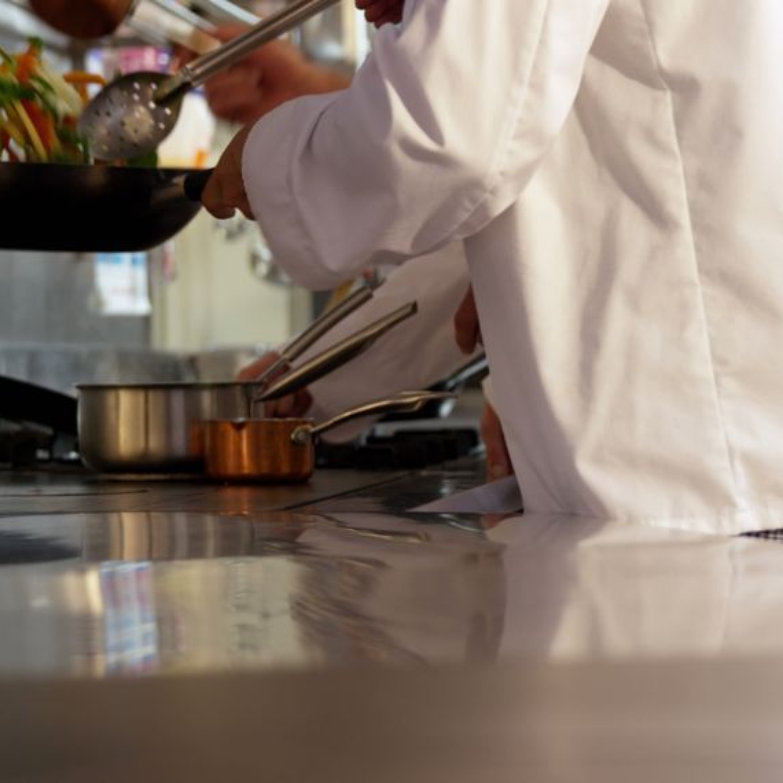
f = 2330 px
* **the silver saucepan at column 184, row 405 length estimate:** 35 centimeters.
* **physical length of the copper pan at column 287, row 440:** 24 centimeters.
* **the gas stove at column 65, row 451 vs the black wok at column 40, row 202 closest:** The black wok.
